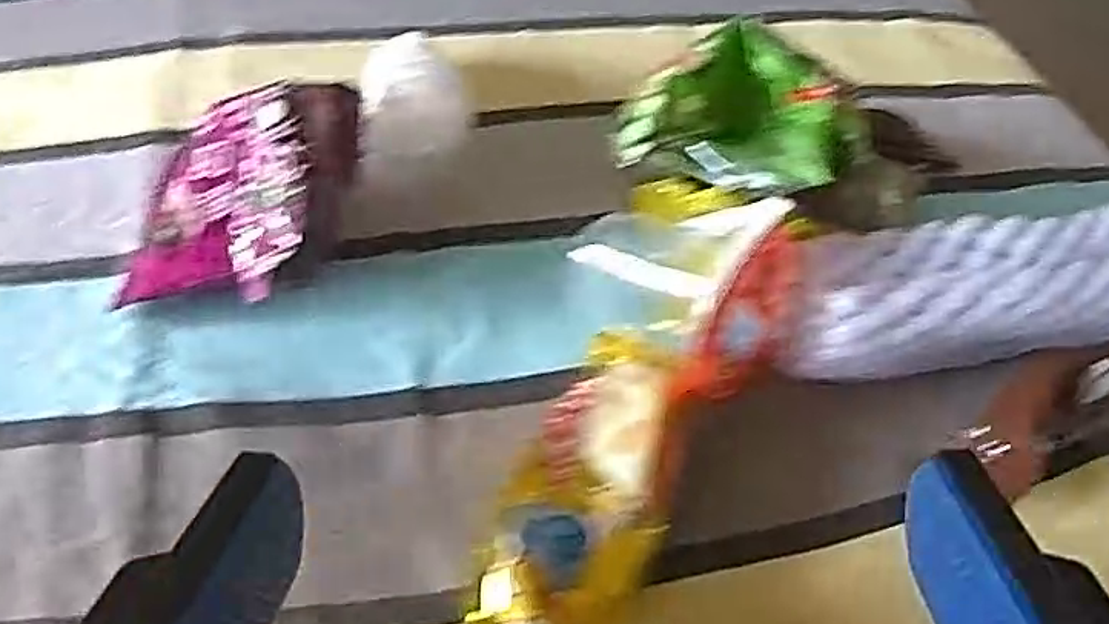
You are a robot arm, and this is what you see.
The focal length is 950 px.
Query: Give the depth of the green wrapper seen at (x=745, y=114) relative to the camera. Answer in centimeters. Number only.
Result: 22.9
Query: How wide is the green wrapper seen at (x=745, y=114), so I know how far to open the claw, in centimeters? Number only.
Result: 5.6
